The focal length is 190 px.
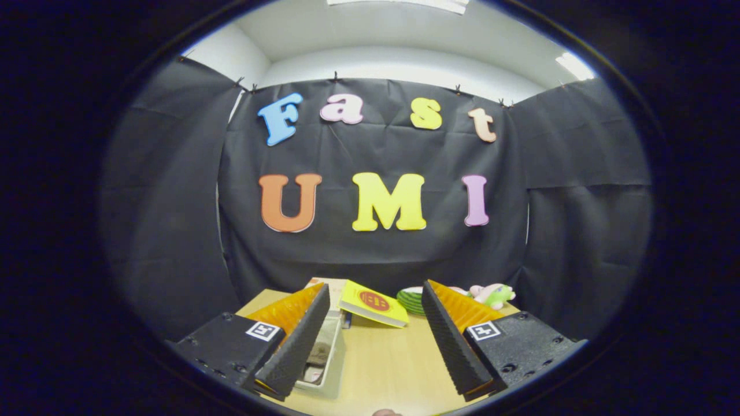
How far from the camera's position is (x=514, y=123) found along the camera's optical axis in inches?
34.94

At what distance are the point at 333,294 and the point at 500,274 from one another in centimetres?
95.0

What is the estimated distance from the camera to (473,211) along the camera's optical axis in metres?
0.881

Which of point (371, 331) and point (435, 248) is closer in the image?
point (371, 331)

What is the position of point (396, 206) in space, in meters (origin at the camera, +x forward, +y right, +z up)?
(0.877, 0.101, 0.019)

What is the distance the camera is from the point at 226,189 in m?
0.784

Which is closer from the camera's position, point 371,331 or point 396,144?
point 371,331

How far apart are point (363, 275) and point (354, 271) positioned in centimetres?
4.5

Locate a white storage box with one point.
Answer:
[330,361]

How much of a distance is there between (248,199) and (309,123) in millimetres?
585

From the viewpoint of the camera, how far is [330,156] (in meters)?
0.886

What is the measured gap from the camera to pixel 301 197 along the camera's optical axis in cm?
85.9

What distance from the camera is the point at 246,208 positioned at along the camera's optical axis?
2.676 feet

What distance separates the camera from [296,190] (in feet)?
2.843

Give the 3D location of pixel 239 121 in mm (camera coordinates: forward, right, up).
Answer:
(823, -893, 665)

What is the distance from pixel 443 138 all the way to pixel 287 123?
90.1 centimetres

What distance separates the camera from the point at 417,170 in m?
0.902
